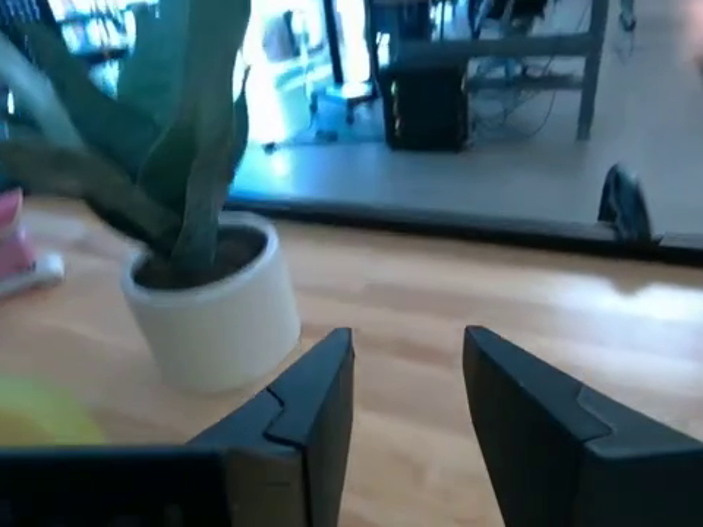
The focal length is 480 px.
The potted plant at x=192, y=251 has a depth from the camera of 27.3 centimetres.
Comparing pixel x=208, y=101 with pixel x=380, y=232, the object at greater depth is pixel x=380, y=232.
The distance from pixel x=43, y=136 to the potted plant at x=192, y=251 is 9.4 centimetres.
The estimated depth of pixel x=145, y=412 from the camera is 29.0 centimetres.
